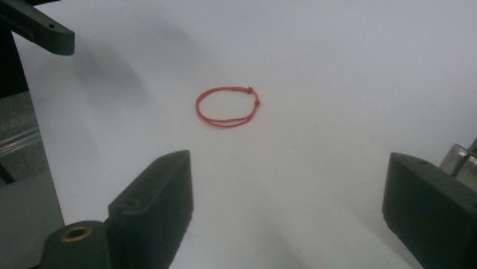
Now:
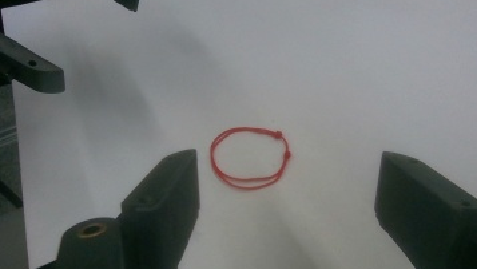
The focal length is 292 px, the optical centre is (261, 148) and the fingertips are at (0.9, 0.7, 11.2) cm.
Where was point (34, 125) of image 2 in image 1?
[45, 97]
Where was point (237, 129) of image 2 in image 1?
[216, 88]
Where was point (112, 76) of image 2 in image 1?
[109, 60]
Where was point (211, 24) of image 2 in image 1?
[192, 17]
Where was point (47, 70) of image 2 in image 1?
[62, 32]
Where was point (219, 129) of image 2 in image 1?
[201, 89]
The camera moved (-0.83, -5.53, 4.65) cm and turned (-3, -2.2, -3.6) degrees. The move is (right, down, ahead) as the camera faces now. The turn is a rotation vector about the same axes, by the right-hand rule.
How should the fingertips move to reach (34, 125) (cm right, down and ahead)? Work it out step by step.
Match in image 1: (45, 97)
Lens distortion: small
Corrected for the turn = (45, 97) rotated by (3, 2.2, 3.6) degrees = (64, 70)
Disparity in y = 70 - 125 = -55 px
Pixels from centre = 70 - 148 = -78 px
Depth = (focal length * move down - pixels from centre * move ahead) / disparity = (292 * (-5.53) - (-78) * 4.65) / (-55) = (-1614.76 - (-362.7)) / (-55) = -1252.06 / (-55) = 22.8 cm
Right of the camera ≈ -18.0 cm
Down from the camera ≈ -1.8 cm
From the fingertips = (right, down, depth) - fingertips = (-18.0, -1.8, 22.8) - (0.9, 0.7, 11.2) = (-18.9, -2.5, 11.6) cm
Is that point where the fingertips would close? no
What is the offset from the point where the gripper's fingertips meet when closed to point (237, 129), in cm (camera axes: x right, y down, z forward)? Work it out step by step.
Match in image 1: (216, 88)
Lens distortion: small
Corrected for the turn = (216, 88) rotated by (3, 2.2, 3.6) degrees = (231, 70)
Disparity in y = 70 - 129 = -59 px
Pixels from centre = 70 - 148 = -78 px
Depth = (focal length * move down - pixels from centre * move ahead) / disparity = (292 * (-5.53) - (-78) * 4.65) / (-59) = (-1614.76 - (-362.7)) / (-59) = -1252.06 / (-59) = 21.2 cm
Right of the camera = (x - centre x) * depth / focal length = (237 - 261) * 21.2 / 292 = -1.7 cm
Down from the camera = (y - centre y) * depth / focal length = (129 - 148) * 21.2 / 292 = -1.4 cm
From the fingertips = (right, down, depth) - fingertips = (-1.7, -1.4, 21.2) - (0.9, 0.7, 11.2) = (-2.6, -2.1, 10.0) cm
Is that point where the fingertips would close? no
